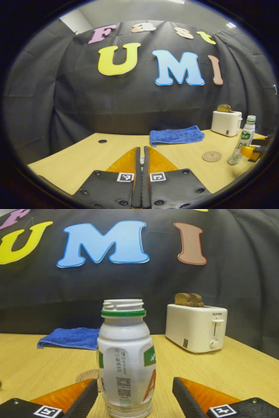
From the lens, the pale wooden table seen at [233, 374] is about 27.0 cm away.
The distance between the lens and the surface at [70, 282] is 58.0 cm.
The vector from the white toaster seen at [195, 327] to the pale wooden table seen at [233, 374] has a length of 17.4 cm.
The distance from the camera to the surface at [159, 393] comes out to 22.3 cm.
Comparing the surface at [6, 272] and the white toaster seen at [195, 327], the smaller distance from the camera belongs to the white toaster seen at [195, 327].
